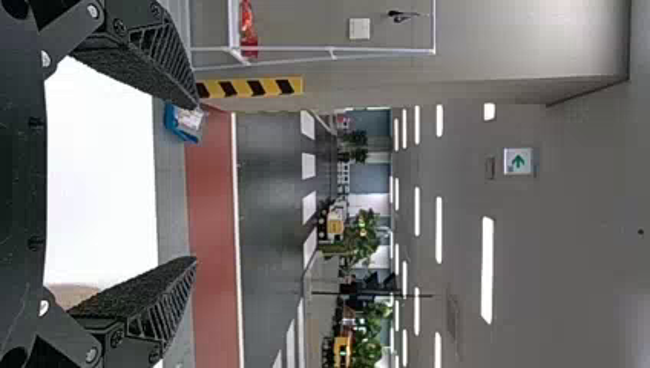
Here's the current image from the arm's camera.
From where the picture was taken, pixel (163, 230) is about 1.9 m away.
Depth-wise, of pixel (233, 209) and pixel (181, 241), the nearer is pixel (181, 241).
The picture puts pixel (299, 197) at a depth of 6.6 m.
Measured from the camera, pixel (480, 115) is 4.2 m away.
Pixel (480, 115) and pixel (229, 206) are 3.3 m apart.
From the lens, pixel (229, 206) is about 3.0 m away.
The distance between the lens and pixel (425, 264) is 7.6 m.
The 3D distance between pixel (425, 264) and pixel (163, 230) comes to 6.7 m.
